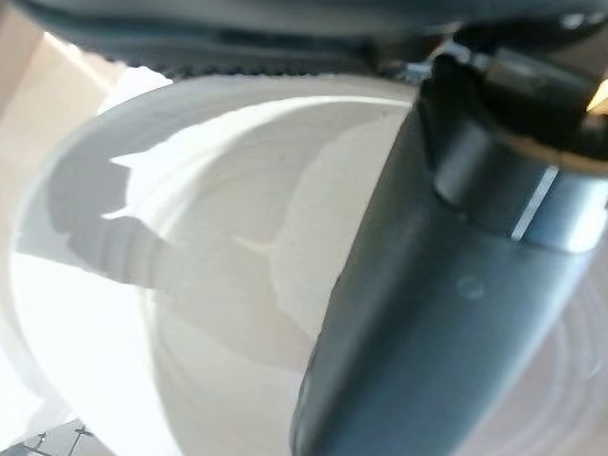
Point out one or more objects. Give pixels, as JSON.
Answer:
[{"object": "plate", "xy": [236, 270]}]

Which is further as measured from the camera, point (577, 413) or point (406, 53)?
point (577, 413)

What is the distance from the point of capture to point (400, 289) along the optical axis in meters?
0.059

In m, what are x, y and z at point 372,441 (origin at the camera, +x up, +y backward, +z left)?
(-0.041, -0.074, -0.013)

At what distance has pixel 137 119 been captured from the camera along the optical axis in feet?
0.369

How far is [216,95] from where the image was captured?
0.302 feet

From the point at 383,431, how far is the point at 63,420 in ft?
0.676

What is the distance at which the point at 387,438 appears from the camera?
0.239 feet

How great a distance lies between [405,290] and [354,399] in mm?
26

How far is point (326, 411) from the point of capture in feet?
0.252

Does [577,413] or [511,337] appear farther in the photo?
[577,413]

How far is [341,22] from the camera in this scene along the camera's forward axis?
0.159ft

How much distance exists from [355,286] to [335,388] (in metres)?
0.021

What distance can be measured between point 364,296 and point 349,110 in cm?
6.2

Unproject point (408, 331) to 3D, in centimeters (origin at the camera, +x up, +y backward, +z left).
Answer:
(-1.7, -6.0, -1.7)

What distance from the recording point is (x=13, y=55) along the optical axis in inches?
5.80

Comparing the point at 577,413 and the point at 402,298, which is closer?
the point at 402,298

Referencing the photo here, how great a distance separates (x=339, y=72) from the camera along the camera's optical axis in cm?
6.3
